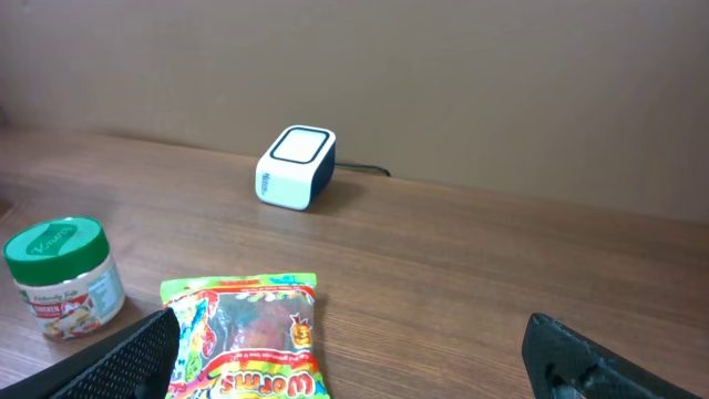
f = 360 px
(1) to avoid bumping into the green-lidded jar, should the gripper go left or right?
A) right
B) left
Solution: A
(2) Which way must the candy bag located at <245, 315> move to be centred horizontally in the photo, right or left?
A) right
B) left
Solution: A
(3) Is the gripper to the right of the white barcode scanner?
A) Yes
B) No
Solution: A
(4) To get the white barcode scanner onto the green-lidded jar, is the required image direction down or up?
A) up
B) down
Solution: B
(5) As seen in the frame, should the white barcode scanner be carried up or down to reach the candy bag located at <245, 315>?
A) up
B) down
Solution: B
